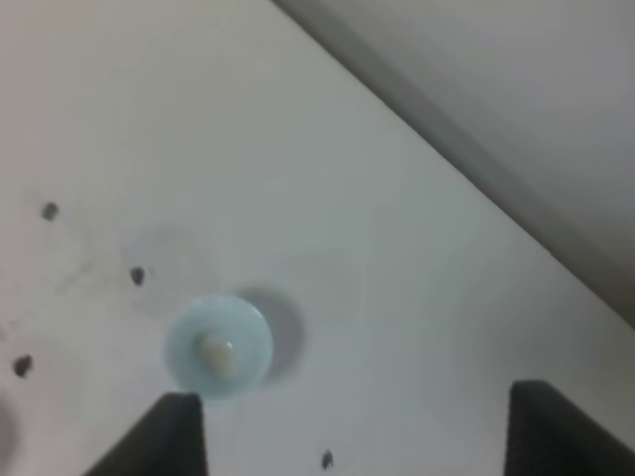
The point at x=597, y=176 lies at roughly 0.459 m from the camera.
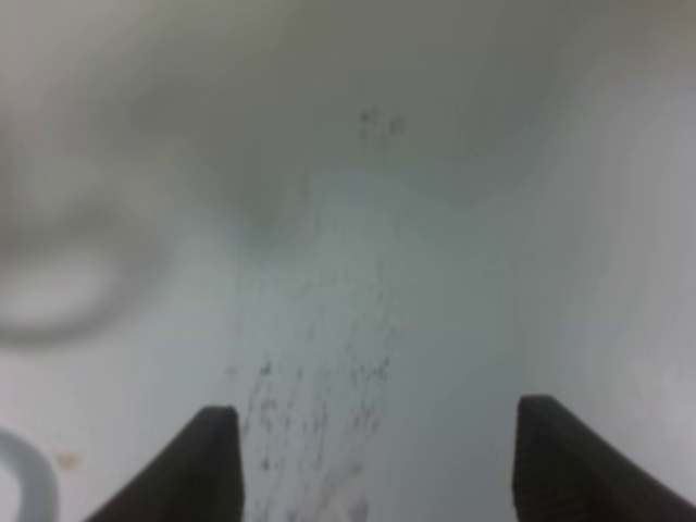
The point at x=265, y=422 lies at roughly 0.200 m from the camera.
